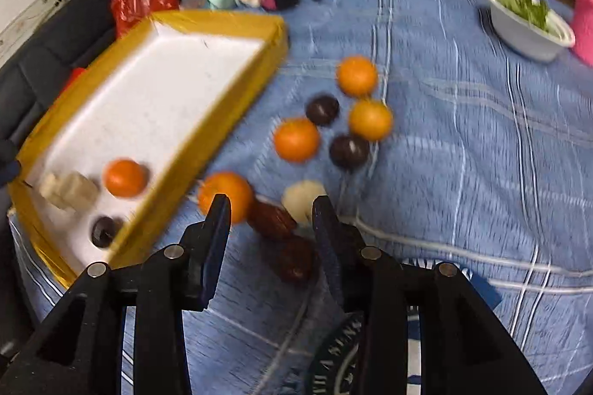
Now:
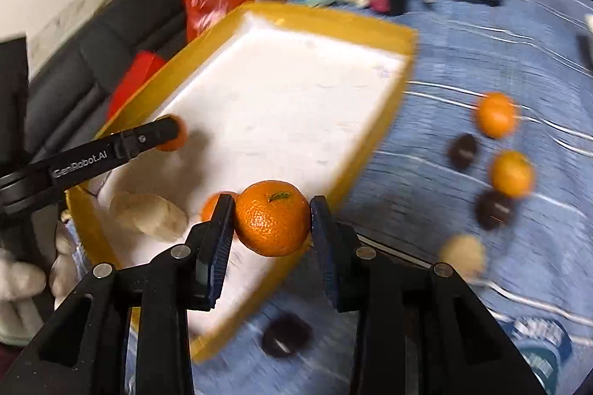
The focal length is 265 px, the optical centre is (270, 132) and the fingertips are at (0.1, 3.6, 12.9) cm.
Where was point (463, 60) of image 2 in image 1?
[337, 38]
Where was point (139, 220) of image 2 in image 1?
[61, 194]
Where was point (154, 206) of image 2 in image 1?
[72, 181]
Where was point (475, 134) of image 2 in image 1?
[337, 95]
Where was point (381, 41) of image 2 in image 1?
[256, 32]
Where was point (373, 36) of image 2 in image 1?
[252, 29]
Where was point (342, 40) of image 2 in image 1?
[229, 36]
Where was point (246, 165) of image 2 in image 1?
[142, 142]
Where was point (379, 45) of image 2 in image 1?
[254, 35]
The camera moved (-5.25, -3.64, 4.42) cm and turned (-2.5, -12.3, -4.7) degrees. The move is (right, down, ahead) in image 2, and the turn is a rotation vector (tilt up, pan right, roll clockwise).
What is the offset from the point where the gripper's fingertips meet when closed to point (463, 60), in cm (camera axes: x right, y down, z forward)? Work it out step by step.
Same point in image 1: (337, 38)
Lens distortion: too large to triangulate
Depth ≈ 20.4 cm
Right of the camera ≈ 19.2 cm
Down from the camera ≈ -7.2 cm
Offset = (right, down, depth) − fingertips = (19.2, -7.2, 20.4) − (0.1, 3.6, 12.9) = (19.1, -10.8, 7.5) cm
Between the fingers? no
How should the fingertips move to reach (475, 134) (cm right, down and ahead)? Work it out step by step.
Same point in image 1: (337, 95)
Lens distortion: too large to triangulate
Depth ≈ 16.5 cm
Right of the camera ≈ 16.4 cm
Down from the camera ≈ 0.1 cm
Offset = (right, down, depth) − fingertips = (16.4, 0.1, 16.5) − (0.1, 3.6, 12.9) = (16.3, -3.5, 3.6) cm
Between the fingers? no
